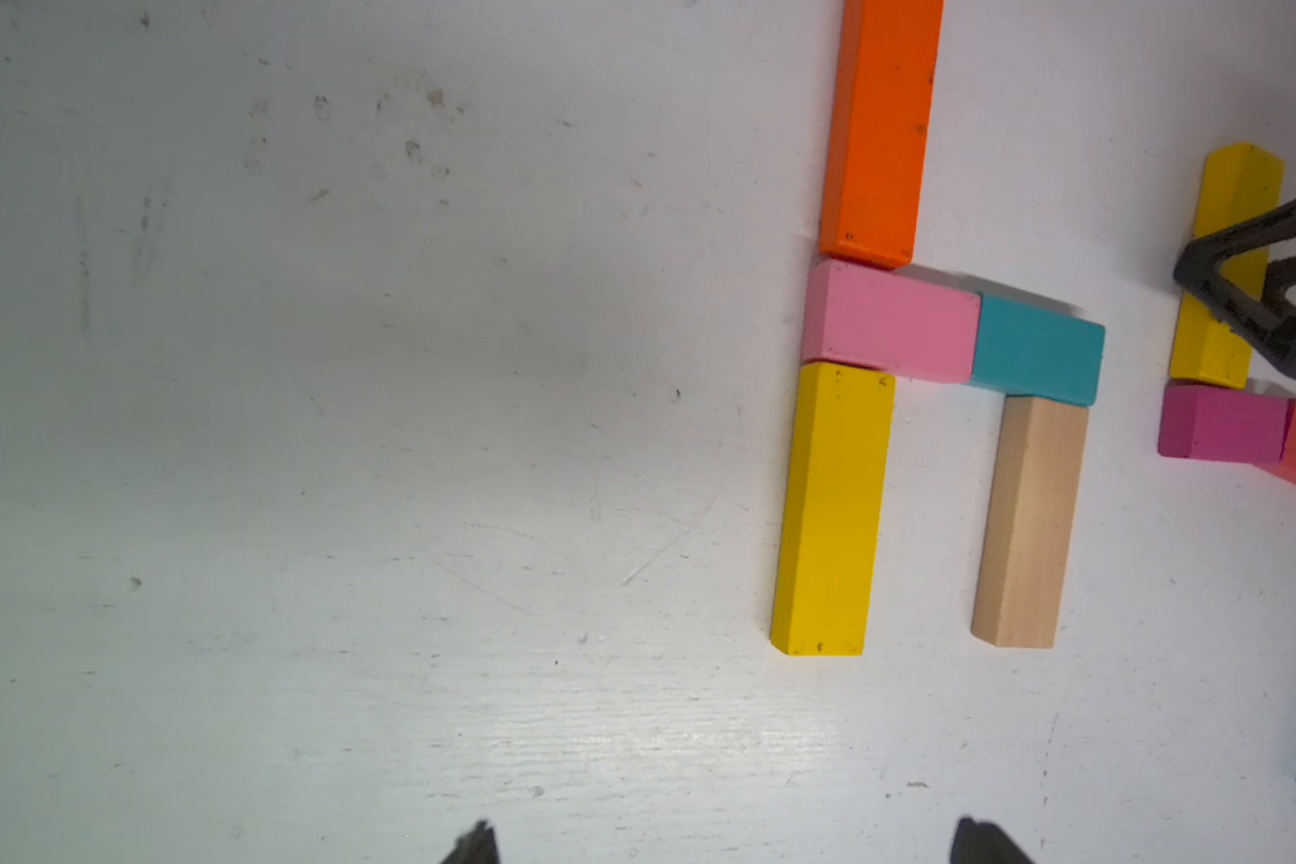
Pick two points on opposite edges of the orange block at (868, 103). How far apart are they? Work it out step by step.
Physical size ≈ 3.1 cm
Edges: (834, 100), (929, 111)
Size in the image = √((929 - 834)² + (111 - 100)²) = 96 px
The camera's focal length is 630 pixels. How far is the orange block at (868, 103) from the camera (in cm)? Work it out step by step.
Depth = focal length · physical size / size in the image = 630 · 3.1 / 96 = 20.3 cm
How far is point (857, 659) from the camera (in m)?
0.229
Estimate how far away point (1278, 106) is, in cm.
27.2
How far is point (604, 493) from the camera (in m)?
0.191
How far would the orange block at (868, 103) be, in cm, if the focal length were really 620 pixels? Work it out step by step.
Depth = focal length · physical size / size in the image = 620 · 3.1 / 96 = 20.0 cm
